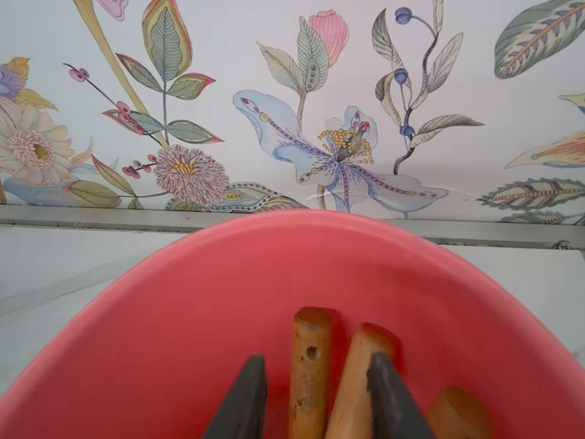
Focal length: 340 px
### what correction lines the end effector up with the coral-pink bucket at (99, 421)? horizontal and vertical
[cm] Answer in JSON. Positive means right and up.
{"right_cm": -8.8, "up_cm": -5.4}

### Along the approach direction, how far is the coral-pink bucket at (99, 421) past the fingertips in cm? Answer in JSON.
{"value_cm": 1.9}

